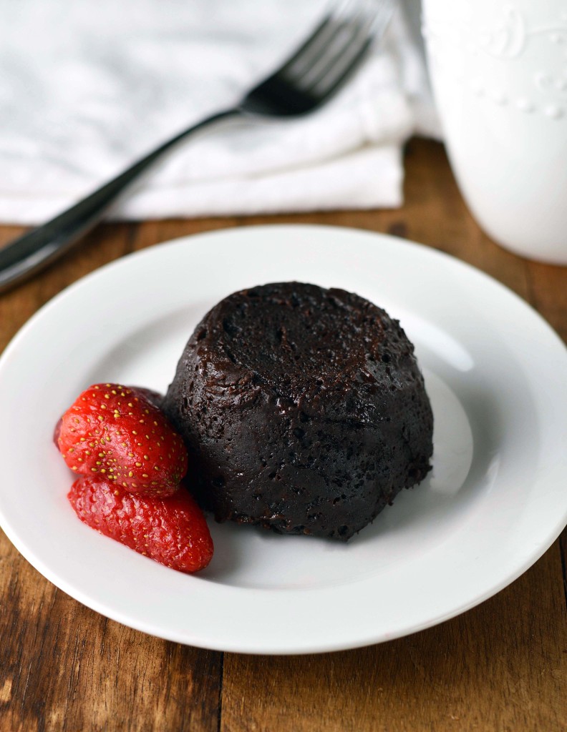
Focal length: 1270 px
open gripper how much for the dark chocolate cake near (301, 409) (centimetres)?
7.3 centimetres.
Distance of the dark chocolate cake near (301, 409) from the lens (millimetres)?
333 millimetres.
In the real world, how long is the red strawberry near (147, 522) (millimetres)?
40 millimetres.
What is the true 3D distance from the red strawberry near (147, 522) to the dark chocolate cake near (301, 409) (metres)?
0.050 metres.
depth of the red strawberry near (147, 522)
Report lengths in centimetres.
32.7 centimetres.
